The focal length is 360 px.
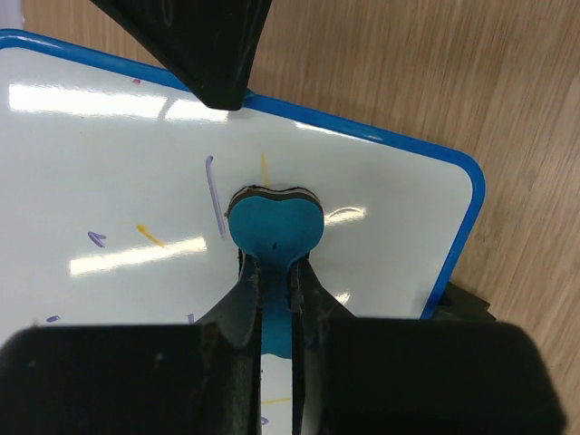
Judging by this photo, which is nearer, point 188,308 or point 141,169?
point 141,169

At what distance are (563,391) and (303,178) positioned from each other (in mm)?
169

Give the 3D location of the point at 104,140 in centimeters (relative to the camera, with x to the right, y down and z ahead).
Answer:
(-7.2, -3.0, 13.7)

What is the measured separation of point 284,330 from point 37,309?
11.8 cm

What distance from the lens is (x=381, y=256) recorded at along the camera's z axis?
16.2 cm

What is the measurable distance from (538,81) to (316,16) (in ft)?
0.38

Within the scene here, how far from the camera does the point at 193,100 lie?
0.434ft

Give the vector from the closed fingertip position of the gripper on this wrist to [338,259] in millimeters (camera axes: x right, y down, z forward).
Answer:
(25, 0, 13)

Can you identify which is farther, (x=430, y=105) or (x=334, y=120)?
(x=430, y=105)

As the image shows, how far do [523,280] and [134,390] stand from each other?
0.634 ft

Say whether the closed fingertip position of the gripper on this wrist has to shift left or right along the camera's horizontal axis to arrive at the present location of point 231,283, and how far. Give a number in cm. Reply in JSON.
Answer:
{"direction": "left", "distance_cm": 2.4}

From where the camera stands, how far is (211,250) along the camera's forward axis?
15.7 cm

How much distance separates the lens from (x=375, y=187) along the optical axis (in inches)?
5.87

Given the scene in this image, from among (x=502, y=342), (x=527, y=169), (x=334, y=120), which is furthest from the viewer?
(x=527, y=169)

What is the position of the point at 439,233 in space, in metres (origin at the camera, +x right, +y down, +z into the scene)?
(0.067, 0.006, 0.159)

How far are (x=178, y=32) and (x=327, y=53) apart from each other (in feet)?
0.43

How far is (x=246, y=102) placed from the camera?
0.13 meters

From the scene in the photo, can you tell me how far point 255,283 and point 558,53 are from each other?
0.520 ft

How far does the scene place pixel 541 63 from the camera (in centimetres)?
15.3

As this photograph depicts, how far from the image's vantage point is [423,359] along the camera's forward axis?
0.109 feet

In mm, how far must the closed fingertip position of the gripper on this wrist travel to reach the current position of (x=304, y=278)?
36

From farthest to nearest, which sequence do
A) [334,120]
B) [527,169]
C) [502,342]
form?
[527,169] → [334,120] → [502,342]

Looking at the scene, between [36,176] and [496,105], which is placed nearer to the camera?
[36,176]

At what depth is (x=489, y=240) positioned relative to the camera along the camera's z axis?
0.18 m

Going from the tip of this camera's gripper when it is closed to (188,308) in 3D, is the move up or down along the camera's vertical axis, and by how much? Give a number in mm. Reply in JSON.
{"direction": "down", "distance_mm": 24}

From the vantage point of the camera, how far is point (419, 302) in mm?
173

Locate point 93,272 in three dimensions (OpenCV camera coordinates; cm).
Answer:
(-8.7, 2.3, 15.6)
